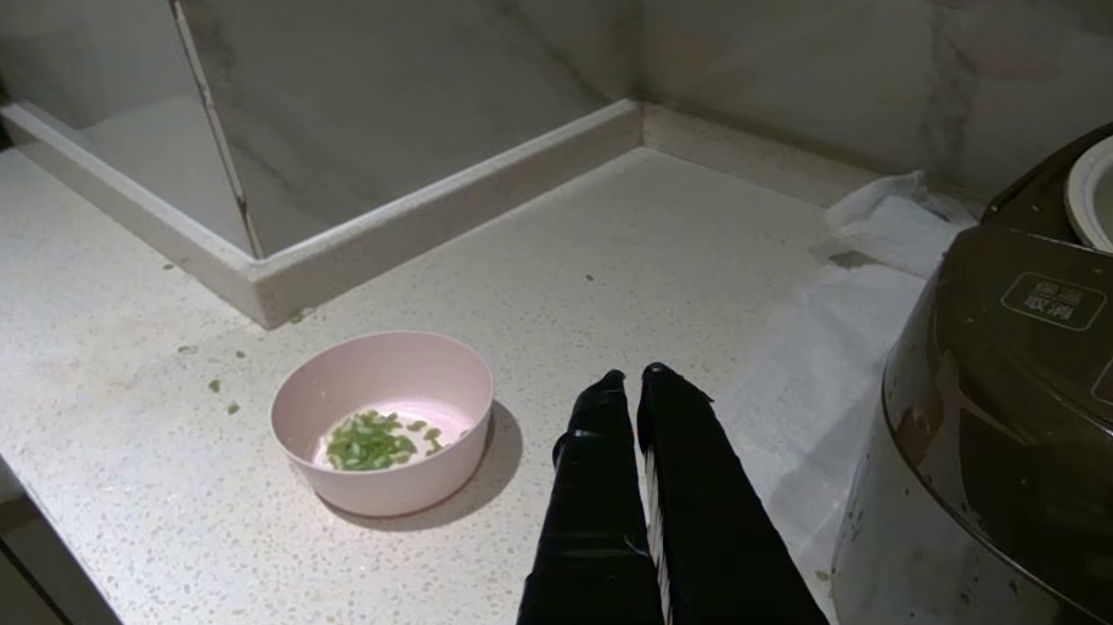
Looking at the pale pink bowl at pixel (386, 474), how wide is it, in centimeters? 11.6 cm
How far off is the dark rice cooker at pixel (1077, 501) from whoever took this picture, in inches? 6.9 in
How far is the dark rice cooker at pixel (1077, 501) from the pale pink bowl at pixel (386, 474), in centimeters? 28.8 cm
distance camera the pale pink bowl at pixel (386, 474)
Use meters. 0.378 m
